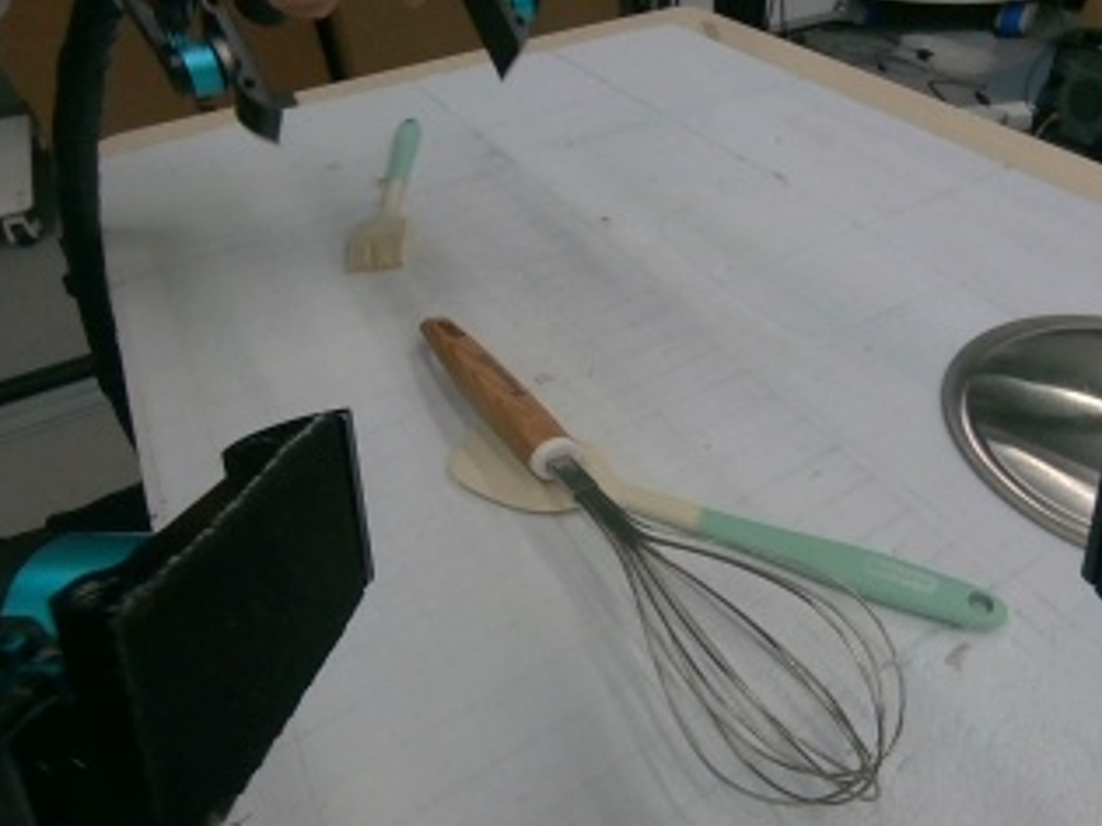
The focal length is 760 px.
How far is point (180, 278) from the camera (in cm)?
42.1
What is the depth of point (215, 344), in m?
0.374
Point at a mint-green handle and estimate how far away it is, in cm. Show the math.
Location: (886, 582)
Endpoints: (700, 525), (1005, 616)
Size in the image = √((1005 - 700)² + (616 - 525)²) = 318 px
True size ≈ 10.3 cm
Distance = focal length · true size / size in the image = 760 · 10.3 / 318 = 24.6 cm
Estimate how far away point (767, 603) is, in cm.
25.4
